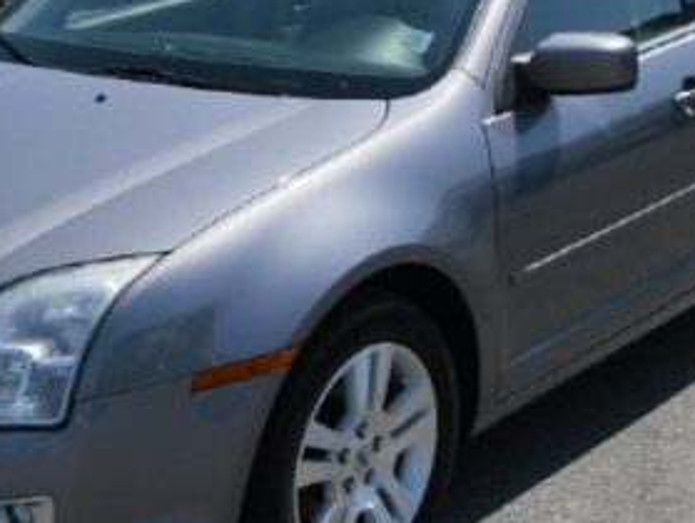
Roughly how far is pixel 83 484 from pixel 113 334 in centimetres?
28

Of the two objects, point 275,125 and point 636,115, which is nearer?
point 275,125

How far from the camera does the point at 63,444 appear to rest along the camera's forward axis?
2.92m

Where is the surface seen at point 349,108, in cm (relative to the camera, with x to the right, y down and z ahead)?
(1, -35, 370)

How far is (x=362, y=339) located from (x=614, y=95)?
1.18m

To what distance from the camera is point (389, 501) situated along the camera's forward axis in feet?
11.9

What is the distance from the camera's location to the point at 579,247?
4.08 metres

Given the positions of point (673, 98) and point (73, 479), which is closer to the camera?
point (73, 479)

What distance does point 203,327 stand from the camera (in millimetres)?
3052

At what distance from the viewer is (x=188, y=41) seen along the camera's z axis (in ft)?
13.6

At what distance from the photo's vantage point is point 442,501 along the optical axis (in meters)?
3.84

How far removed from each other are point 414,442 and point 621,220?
3.13ft

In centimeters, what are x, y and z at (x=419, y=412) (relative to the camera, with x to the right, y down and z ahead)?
(16, 34, 366)

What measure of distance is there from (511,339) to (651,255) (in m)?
0.70

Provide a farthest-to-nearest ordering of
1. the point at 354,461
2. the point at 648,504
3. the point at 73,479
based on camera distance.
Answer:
the point at 648,504 → the point at 354,461 → the point at 73,479

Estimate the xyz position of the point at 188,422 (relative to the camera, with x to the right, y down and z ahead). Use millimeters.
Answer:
(-300, 303, 3049)

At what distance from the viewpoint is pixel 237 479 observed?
10.4 ft

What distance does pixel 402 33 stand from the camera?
157 inches

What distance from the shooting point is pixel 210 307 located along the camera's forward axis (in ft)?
10.1

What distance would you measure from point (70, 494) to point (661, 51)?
7.51ft

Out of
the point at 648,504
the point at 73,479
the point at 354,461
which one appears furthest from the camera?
the point at 648,504

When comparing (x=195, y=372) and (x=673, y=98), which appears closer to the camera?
(x=195, y=372)

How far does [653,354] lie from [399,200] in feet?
6.68
